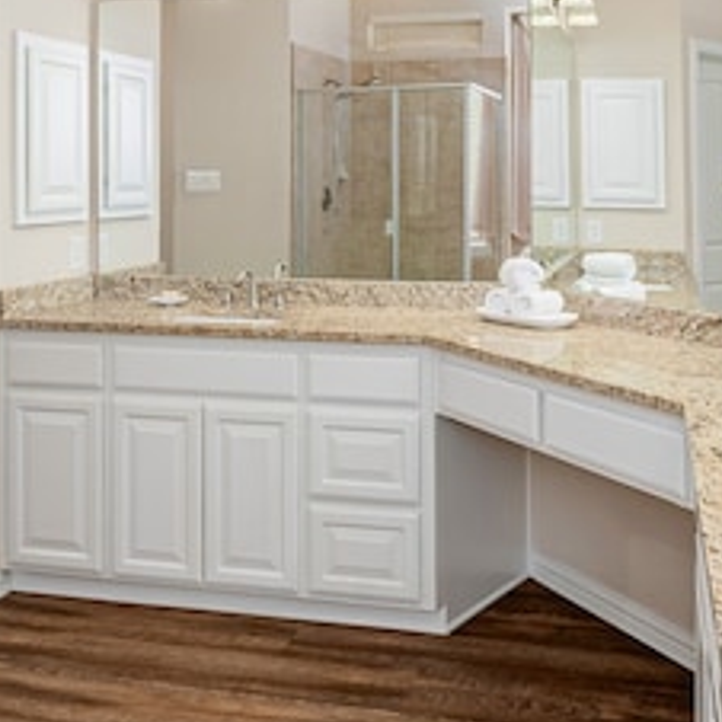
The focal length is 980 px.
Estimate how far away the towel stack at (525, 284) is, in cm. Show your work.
Edge pixels: (481, 312), (570, 312)
True size: about 27.8 cm
Size in the image = 570 - 481 = 89 px
Distance = focal length * true size / size in the image = 980 * 27.8 / 89 = 306.1 cm
